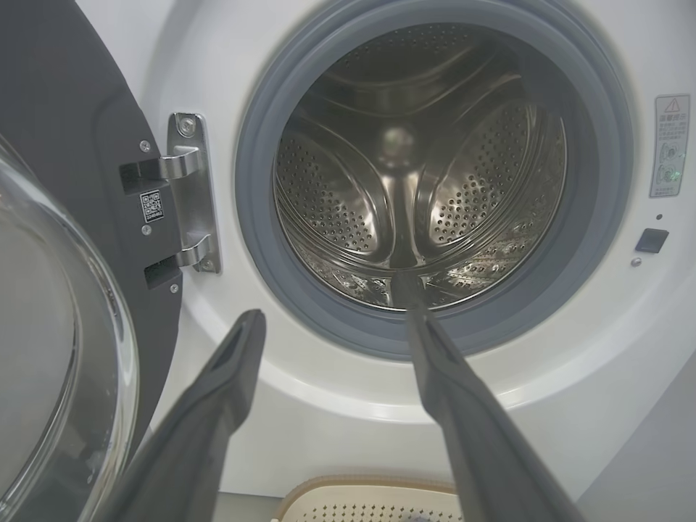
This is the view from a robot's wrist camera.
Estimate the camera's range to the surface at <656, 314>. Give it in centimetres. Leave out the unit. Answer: 31.9
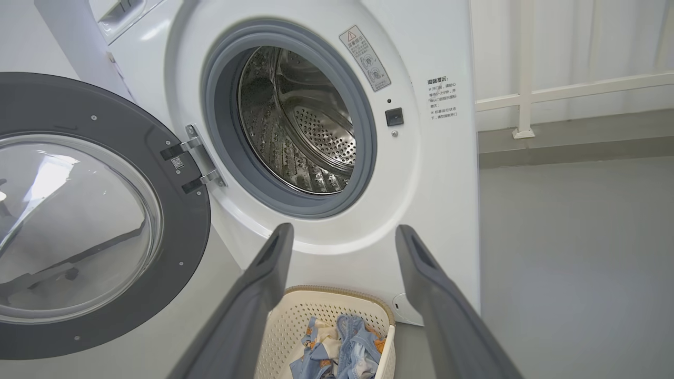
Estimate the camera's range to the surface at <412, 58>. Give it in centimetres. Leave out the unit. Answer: 27.5
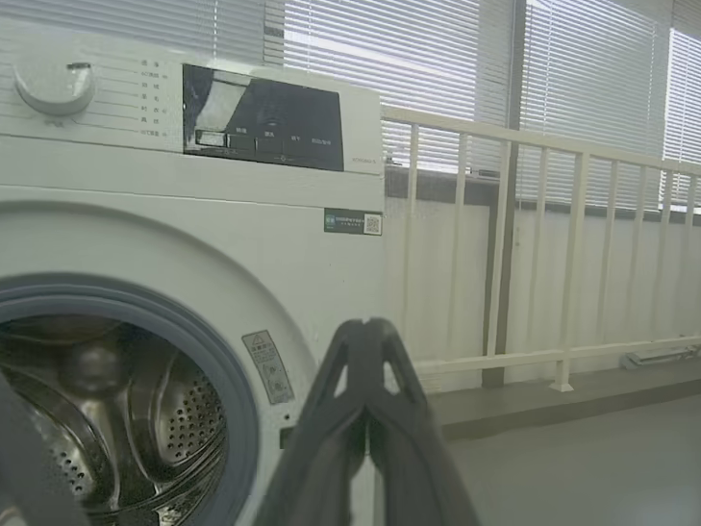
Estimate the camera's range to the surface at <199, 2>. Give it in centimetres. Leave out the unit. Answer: 116.9
